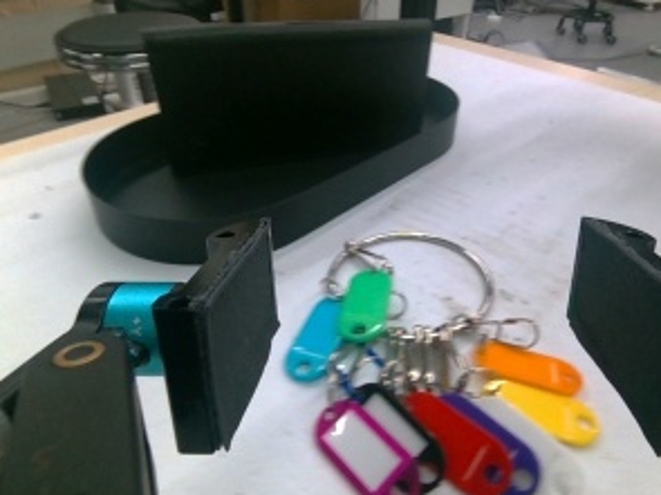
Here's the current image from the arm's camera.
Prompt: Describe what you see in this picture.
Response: A gripper's two black fingers are on either side of a metal ring of colorful key tags on a white surface, with a black oval tray behind it and a stool in the background.

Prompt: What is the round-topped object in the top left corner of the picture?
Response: It is a stool with a dark seat and shiny metal parts.

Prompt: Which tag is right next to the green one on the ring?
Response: The light blue tag.

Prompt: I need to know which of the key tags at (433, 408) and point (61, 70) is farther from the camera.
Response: point (61, 70)

